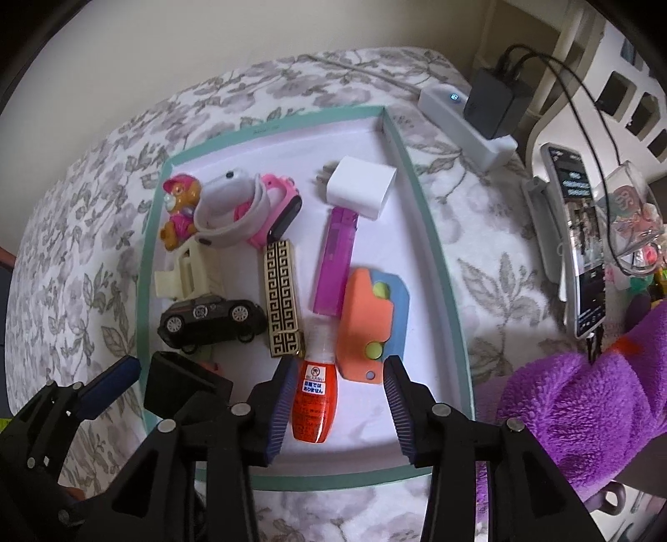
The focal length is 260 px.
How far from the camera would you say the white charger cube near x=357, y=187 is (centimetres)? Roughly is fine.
17
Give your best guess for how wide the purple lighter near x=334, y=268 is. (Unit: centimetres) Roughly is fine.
2
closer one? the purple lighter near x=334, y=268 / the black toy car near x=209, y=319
black toy car
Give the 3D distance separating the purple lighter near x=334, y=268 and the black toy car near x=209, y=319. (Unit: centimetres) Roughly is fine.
9
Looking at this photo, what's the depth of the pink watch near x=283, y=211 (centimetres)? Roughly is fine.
18
